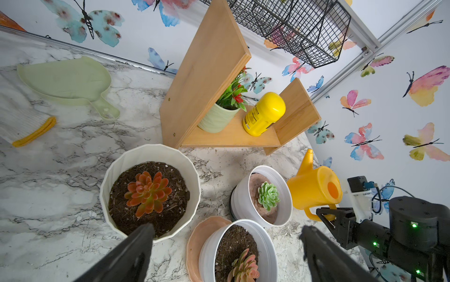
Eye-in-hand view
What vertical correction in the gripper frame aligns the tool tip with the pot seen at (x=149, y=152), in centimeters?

In gripper coordinates, the vertical correction needed to align with the pot seen at (x=149, y=152) is 4.8 centimeters down.

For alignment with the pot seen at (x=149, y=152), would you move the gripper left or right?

Confirmed: left.

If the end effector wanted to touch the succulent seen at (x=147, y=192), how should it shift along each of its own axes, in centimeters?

You'd move 12.2 centimeters to the left, 8.4 centimeters down and 12.3 centimeters forward.

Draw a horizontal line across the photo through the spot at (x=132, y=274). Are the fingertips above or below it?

The fingertips appear above the spot at (x=132, y=274) in the photo.

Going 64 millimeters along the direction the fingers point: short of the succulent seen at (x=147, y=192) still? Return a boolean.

True

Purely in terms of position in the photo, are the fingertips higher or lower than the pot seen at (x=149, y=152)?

The fingertips are lower in the photo.

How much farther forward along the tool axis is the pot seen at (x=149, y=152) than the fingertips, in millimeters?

It's 177 millimeters.

